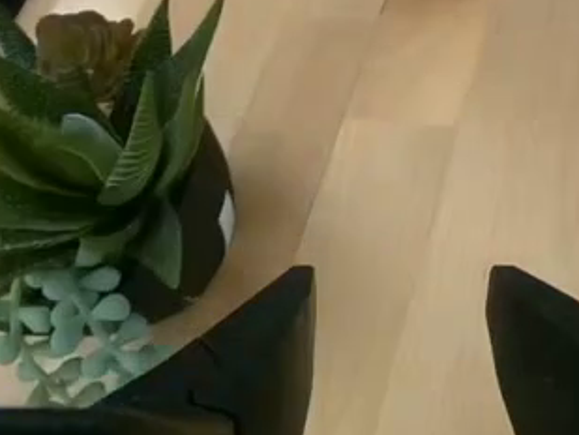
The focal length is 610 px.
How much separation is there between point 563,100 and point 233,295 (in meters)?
0.14

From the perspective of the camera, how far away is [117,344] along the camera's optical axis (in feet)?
0.59

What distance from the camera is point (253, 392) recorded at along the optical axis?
6.9cm

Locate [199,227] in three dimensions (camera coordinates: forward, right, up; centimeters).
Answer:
(20.2, -2.9, -0.3)

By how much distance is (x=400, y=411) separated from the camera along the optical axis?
0.18 meters

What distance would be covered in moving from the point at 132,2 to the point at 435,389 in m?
0.26

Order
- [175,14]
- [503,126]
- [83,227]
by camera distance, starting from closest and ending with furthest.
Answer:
1. [83,227]
2. [503,126]
3. [175,14]

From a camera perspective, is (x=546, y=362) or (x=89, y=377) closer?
(x=546, y=362)

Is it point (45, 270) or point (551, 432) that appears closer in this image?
point (551, 432)

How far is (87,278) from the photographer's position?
0.582 feet

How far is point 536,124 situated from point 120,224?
0.14m

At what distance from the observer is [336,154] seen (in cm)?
23.5

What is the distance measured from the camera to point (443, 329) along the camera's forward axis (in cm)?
19.0

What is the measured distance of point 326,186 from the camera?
231 mm

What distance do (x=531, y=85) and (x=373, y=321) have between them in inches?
4.00

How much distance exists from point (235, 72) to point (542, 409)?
22.3 cm

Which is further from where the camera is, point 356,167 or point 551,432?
point 356,167

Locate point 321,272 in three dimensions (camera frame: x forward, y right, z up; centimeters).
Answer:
(21.7, 1.2, -1.9)

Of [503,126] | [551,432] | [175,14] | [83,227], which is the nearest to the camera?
[551,432]

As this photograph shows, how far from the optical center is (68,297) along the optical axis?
0.580ft

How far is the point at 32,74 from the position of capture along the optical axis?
0.16 metres

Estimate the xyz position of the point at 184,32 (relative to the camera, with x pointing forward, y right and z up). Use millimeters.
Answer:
(303, -52, 92)

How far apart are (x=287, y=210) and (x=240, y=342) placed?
15.7 centimetres
